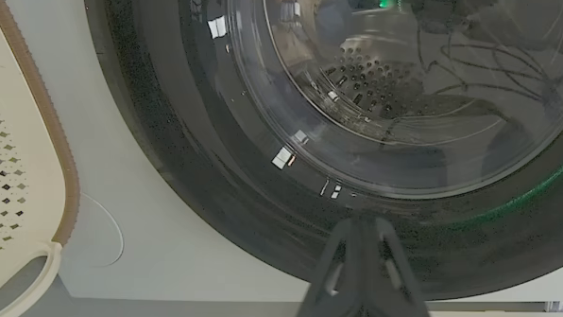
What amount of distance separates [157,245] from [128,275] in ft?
0.207

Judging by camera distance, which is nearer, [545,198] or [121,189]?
[545,198]

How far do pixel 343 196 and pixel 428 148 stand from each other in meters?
0.083

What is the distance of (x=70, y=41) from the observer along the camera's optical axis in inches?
16.17

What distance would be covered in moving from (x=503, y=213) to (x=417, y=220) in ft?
0.228

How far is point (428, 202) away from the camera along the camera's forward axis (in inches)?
14.51

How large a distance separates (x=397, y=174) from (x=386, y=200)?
24 millimetres

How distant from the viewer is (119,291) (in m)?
0.556

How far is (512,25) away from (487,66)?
1.43 inches

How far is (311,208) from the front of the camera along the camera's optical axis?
0.386 metres

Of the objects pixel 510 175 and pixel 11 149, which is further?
pixel 11 149

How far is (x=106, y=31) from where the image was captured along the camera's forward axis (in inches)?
13.85

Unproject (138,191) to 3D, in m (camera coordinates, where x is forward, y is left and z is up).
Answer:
(0.475, 0.133, -0.032)

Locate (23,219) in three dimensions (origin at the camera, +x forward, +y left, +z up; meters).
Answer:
(0.439, 0.217, -0.052)

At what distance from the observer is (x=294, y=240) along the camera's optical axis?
1.291ft

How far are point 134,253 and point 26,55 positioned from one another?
0.716ft

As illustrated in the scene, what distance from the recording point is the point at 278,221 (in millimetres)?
390

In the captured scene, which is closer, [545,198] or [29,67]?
[545,198]

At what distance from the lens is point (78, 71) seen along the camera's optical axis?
1.391 feet

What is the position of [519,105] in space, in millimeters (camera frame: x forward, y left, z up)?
(338, -187, 41)

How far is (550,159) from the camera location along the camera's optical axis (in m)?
0.321
